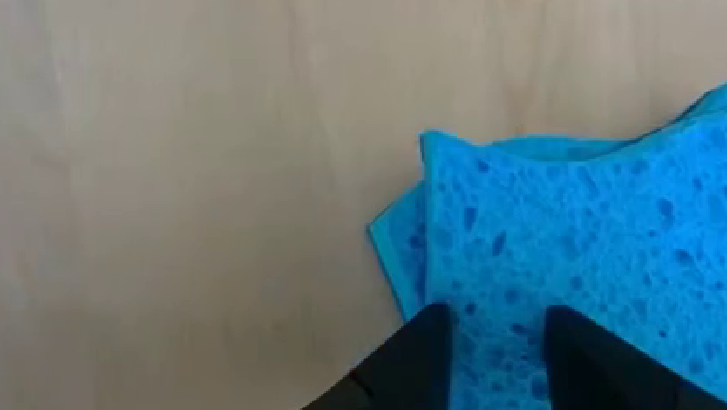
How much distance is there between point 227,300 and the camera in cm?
12.8

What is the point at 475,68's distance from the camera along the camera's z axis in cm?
14.9

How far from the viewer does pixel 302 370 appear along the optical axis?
130 mm

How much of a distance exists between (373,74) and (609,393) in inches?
3.87

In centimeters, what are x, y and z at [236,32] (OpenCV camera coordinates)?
(-2.8, -3.9, 13.5)

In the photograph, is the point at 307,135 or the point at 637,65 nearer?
the point at 307,135

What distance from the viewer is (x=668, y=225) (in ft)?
0.383

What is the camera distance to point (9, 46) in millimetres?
123

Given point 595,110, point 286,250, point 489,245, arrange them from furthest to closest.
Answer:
1. point 595,110
2. point 286,250
3. point 489,245

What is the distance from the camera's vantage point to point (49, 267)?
0.121 metres

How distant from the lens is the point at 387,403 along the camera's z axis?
0.067 metres

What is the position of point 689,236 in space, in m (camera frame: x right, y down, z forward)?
(0.072, 0.007, 0.117)

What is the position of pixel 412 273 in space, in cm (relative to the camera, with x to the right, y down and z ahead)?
(1.1, 1.5, 12.3)

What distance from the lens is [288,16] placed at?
0.138m

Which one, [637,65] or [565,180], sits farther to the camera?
[637,65]

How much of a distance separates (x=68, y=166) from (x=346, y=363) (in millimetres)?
72

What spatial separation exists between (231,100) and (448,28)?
5.9 centimetres

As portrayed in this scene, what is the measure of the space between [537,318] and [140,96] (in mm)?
96

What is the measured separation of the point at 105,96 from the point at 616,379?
11.3cm

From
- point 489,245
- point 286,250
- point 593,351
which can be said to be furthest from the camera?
point 286,250

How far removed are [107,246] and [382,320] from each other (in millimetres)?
62

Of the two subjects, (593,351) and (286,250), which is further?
(286,250)

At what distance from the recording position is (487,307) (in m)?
0.111
